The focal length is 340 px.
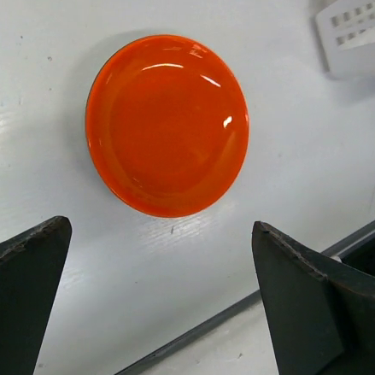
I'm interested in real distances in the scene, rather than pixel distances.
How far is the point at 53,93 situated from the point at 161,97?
0.284ft

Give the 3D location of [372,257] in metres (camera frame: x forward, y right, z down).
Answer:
(0.451, 0.245, 0.093)

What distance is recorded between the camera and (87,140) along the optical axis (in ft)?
0.822

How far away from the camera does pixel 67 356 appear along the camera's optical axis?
11.08 inches

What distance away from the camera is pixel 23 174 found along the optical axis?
249mm

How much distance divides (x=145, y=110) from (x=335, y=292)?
0.765 feet

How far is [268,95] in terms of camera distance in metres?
0.351

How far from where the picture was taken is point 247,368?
37.5 cm

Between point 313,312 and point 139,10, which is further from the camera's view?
point 139,10

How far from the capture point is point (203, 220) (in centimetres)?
33.1

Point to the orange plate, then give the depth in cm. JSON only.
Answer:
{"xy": [168, 125], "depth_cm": 29.2}

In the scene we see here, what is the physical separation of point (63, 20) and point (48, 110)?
6.9cm

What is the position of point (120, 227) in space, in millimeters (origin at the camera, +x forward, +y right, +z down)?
(291, -59, 35)

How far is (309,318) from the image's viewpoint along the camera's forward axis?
0.288 feet

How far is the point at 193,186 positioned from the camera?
30.7 cm

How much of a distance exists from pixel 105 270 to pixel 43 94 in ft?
0.502

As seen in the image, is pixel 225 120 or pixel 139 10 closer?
pixel 139 10

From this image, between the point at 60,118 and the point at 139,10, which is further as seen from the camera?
the point at 139,10
